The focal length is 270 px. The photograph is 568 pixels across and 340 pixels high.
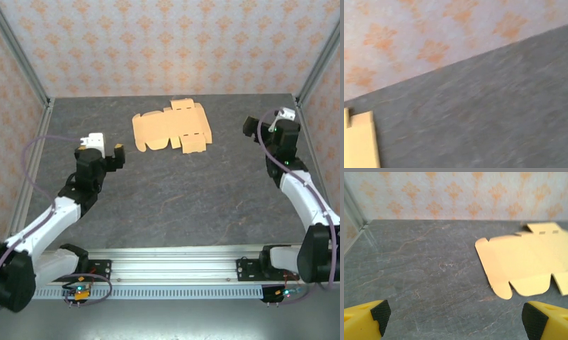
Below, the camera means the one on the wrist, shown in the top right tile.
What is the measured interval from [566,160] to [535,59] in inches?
7.38

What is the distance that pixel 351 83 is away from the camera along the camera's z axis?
50.5 cm

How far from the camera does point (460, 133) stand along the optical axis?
392 mm

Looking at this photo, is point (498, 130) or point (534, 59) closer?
point (498, 130)

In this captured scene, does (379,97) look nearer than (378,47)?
No

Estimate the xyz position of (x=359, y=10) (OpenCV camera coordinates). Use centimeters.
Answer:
(-14.9, -11.3, 41.8)

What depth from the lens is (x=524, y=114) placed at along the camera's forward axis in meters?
0.384

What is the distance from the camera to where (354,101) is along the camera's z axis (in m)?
0.515

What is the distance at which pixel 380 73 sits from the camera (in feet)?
1.643

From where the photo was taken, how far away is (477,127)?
392 millimetres

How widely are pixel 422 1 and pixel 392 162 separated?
0.250 meters

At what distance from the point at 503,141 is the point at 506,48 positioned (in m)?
0.197

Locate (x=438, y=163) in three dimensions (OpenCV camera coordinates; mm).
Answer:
(-24, 110, 367)

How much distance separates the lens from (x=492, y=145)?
364 mm

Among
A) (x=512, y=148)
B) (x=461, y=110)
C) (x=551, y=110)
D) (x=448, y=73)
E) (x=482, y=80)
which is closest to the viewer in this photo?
(x=512, y=148)

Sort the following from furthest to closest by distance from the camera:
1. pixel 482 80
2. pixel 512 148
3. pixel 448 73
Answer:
pixel 448 73
pixel 482 80
pixel 512 148

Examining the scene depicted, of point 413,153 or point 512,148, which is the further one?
point 413,153

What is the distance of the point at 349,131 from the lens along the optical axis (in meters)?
0.428

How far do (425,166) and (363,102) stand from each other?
0.208 metres

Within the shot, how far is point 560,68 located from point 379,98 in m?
0.319

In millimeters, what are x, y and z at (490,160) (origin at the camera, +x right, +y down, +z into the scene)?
(45, 100, 349)

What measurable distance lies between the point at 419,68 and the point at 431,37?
0.068 m

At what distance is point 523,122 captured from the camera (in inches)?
14.78
